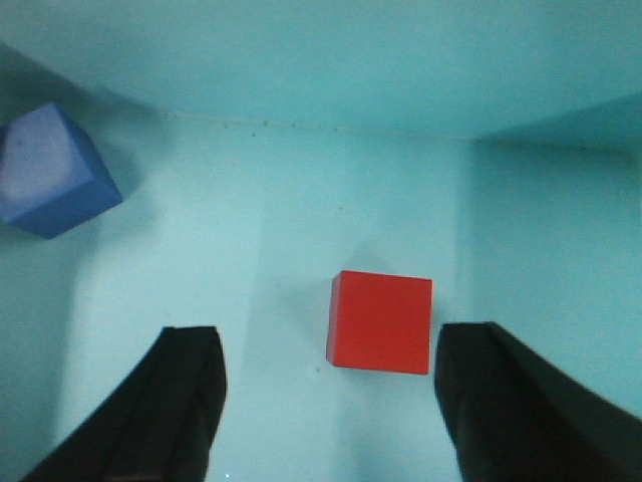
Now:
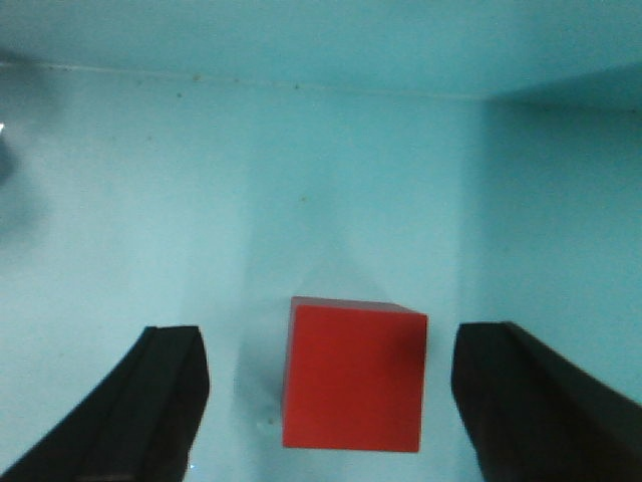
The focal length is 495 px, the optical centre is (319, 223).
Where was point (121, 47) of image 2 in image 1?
[221, 102]
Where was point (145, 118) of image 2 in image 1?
[231, 151]
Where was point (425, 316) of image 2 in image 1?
[431, 281]
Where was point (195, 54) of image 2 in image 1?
[269, 106]
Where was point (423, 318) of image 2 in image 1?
[429, 282]
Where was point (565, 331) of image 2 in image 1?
[537, 309]
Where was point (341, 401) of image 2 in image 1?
[372, 336]
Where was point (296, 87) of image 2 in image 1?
[335, 130]
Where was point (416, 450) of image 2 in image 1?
[426, 372]
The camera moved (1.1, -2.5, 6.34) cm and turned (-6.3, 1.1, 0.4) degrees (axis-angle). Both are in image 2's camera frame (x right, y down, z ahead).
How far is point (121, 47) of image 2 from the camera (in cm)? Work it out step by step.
In image 1: (221, 102)
Lens distortion: small
With the camera's turn undone = (221, 102) rotated by (6.3, -1.1, -0.4) degrees = (206, 43)
Disparity in x = 206 − 121 = 85 px
Pixels from centre = 206 − 319 = -113 px
Depth = (focal length × move right − pixels from centre × move ahead) / disparity = (495 × 1.1 − (-113) × 6.34) / 85 = (544.5 − (-716.42)) / 85 = 1260.92 / 85 = 14.8 cm
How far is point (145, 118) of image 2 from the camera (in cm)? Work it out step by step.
In image 1: (231, 151)
Lens distortion: small
With the camera's turn undone = (231, 151) rotated by (6.3, -1.1, -0.4) degrees = (218, 95)
Disparity in x = 218 − 145 = 73 px
Pixels from centre = 218 − 319 = -101 px
Depth = (focal length × move right − pixels from centre × move ahead) / disparity = (495 × 1.1 − (-101) × 6.34) / 73 = (544.5 − (-640.34)) / 73 = 1184.84 / 73 = 16.2 cm
